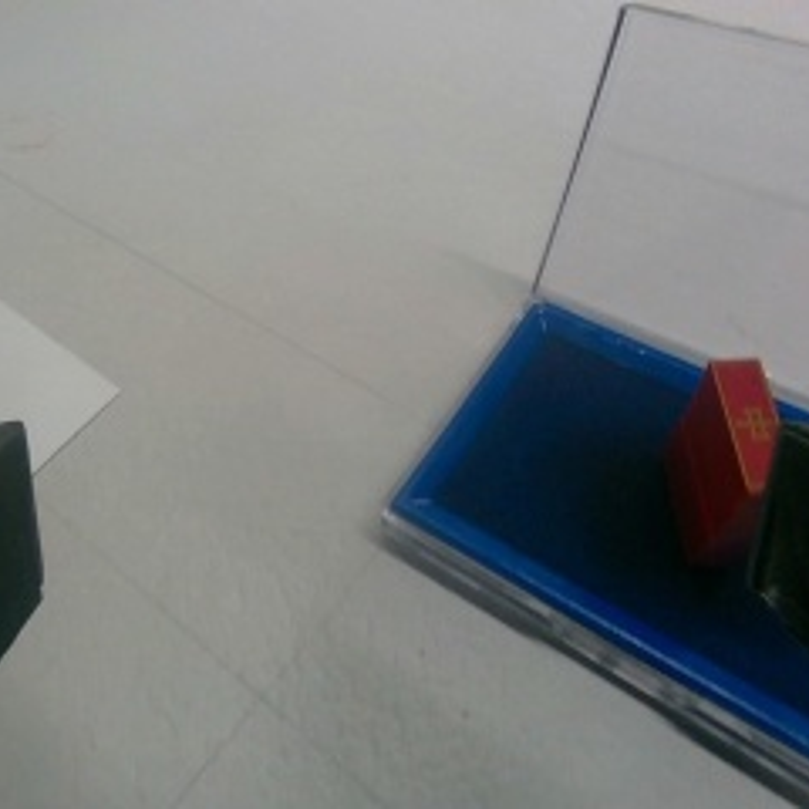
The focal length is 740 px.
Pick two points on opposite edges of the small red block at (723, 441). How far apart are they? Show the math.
Physical span ≈ 4.9 cm
Endpoints: (699, 563), (740, 358)
Apparent span = √((740 - 699)² + (563 - 358)²) = 209 px
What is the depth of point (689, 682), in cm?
16.4
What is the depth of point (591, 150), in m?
0.279
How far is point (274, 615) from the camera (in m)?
0.200
